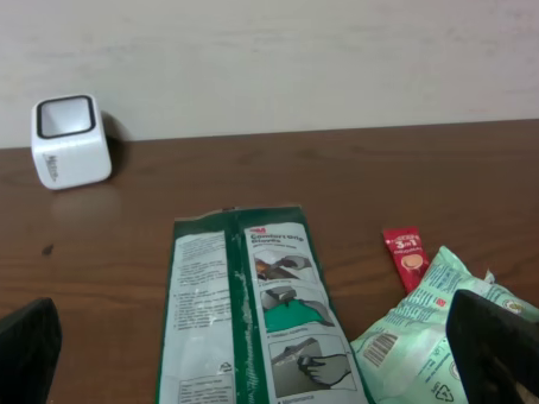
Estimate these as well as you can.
> How far is the green packet at (257, 348) from my fingertips?
[A] 4.1 in [B] 7.1 in [C] 1.4 in [D] 2.4 in
B
> Required end-effector translation to the barcode at (381, 345)?
[A] right by 3.6 in / up by 5.2 in / forward by 4.8 in [B] left by 3.6 in / down by 5.2 in / forward by 4.8 in [C] right by 3.6 in / down by 5.2 in / forward by 4.8 in [D] left by 3.6 in / up by 5.2 in / forward by 4.8 in
C
> left or right to line up w/ the red sachet at (401, 238)?
[A] left [B] right
B
